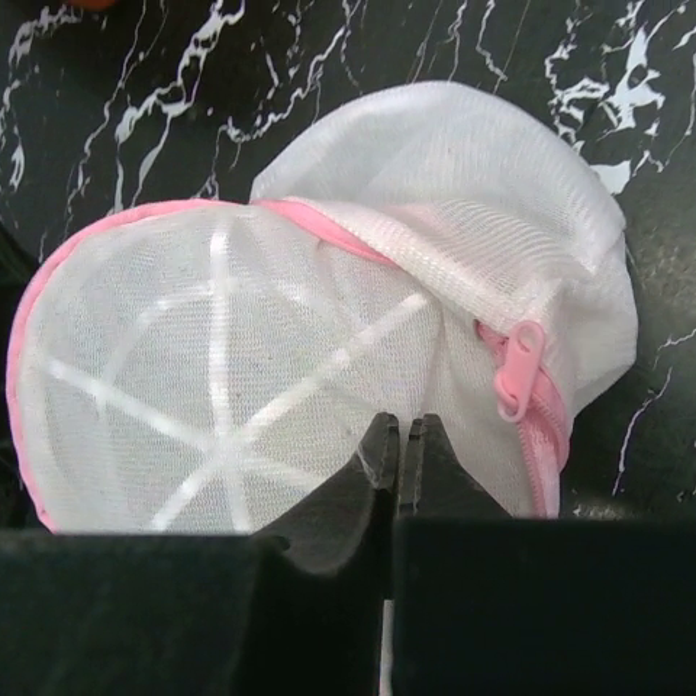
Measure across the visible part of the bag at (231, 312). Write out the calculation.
Actual size ≈ 18.2 cm
Opposite edges: (15, 325), (630, 290)
Size in the image = √((630 − 15)² + (325 − 290)²) = 616 px
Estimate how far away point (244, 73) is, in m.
0.315
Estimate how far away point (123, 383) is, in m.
0.161
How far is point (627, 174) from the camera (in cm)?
24.6
